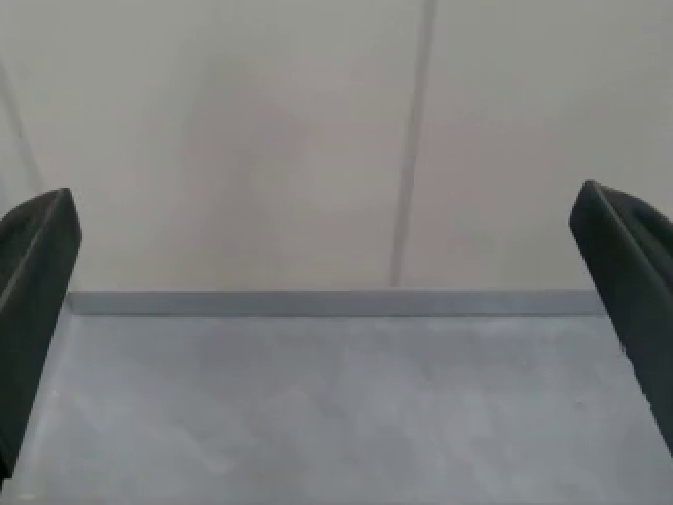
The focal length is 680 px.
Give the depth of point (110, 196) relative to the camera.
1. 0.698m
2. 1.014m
1
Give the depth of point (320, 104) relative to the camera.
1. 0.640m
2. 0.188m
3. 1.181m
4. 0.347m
1
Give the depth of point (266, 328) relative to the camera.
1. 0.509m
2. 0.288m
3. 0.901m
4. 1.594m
3
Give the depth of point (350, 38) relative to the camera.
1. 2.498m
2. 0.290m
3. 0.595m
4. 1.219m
3
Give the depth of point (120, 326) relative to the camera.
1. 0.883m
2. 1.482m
1
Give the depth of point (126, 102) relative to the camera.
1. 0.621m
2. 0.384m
1
